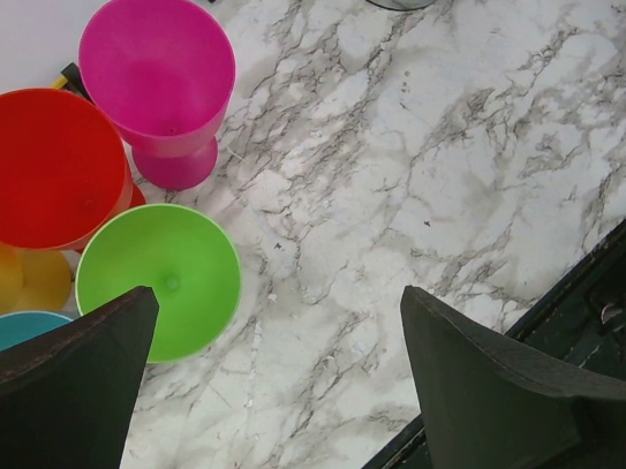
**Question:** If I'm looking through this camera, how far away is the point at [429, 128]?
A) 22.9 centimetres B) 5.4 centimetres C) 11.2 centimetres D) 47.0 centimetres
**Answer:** D

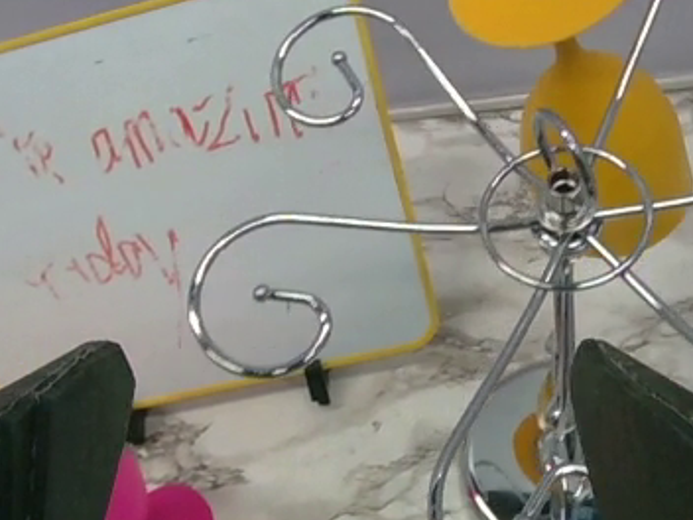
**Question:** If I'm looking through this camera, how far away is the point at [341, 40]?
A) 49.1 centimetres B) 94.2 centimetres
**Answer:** A

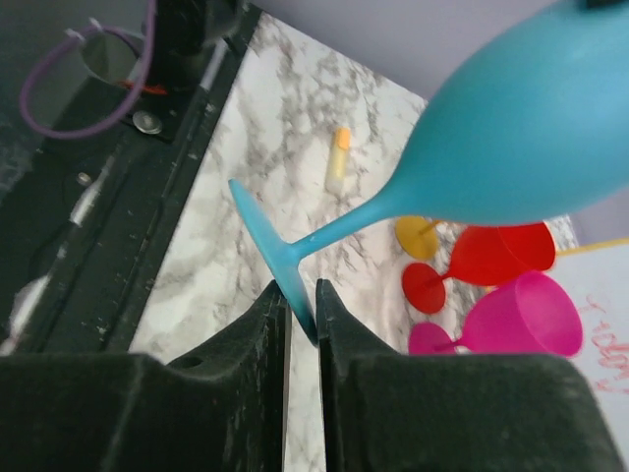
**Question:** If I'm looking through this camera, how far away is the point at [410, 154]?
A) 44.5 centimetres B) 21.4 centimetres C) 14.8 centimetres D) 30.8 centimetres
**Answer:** C

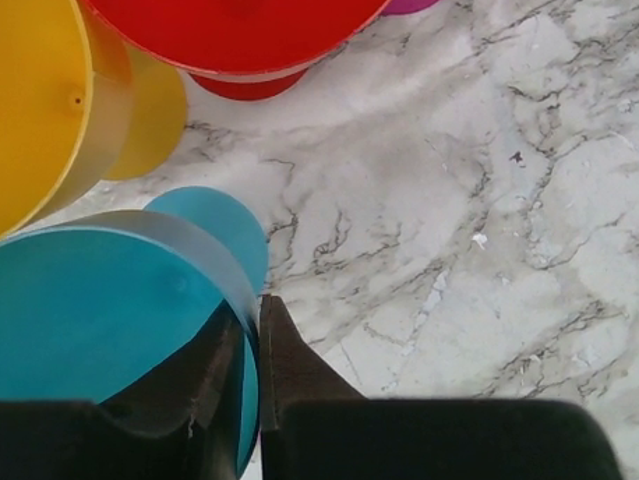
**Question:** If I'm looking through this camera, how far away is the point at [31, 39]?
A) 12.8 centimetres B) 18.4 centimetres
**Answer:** B

